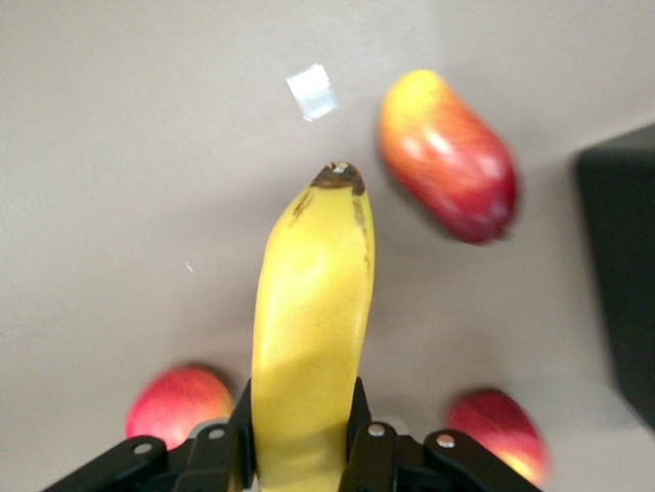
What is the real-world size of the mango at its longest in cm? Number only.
11.3

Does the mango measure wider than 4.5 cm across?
yes

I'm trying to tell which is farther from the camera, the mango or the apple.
apple

